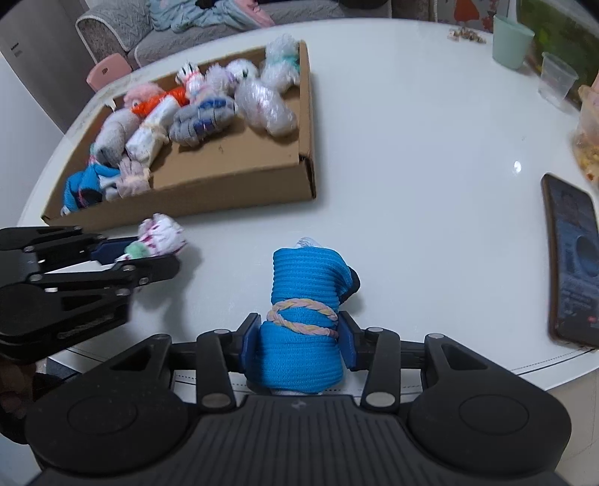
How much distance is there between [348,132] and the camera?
0.222m

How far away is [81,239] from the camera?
141 millimetres

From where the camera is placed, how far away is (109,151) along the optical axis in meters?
0.234

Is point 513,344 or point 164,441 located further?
point 513,344

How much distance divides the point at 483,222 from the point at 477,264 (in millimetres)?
36

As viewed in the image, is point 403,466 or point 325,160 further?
point 325,160

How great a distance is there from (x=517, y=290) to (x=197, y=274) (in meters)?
0.238

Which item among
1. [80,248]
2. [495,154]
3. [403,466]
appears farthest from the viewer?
[495,154]

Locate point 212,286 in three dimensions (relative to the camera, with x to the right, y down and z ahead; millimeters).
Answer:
(-65, 20, 188)

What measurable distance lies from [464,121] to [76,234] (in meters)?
0.346

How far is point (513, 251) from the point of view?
0.169m

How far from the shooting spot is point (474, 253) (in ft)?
0.567

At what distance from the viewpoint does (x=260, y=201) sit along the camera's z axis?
19.9cm

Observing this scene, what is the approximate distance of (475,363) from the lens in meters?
0.069

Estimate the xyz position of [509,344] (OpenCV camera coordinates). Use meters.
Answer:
(0.142, 0.060, 0.146)

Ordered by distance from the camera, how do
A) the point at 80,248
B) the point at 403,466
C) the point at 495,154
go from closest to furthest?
the point at 403,466 < the point at 80,248 < the point at 495,154

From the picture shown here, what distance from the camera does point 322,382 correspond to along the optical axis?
4.26 inches

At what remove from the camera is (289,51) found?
9.57 inches

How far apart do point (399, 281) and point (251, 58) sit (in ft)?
0.955

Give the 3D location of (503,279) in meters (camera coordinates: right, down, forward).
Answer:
(0.144, 0.016, 0.163)

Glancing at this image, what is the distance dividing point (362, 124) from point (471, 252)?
144 mm

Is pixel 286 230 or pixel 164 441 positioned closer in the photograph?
pixel 164 441

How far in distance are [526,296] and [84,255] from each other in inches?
12.59
